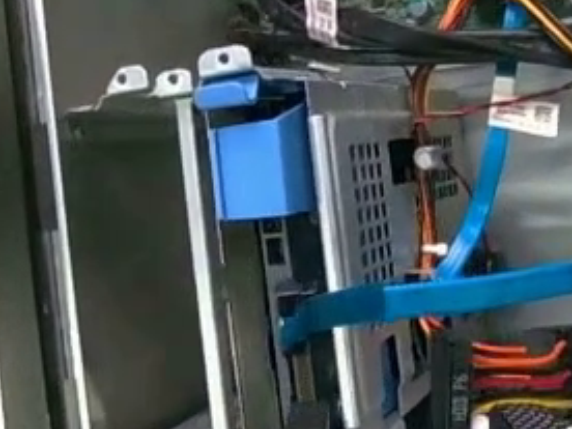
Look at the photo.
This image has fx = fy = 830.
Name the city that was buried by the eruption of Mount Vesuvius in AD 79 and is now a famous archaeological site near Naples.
The city was Pompeii.
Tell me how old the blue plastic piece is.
I can't tell the age of the blue plastic piece from a photo.
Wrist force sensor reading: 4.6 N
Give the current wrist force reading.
4.6 N
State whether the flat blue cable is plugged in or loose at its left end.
Its left end appears to be plugged in.
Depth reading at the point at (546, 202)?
Roughly 346 mm.
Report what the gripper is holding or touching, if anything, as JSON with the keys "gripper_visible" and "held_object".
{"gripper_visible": false, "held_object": null}
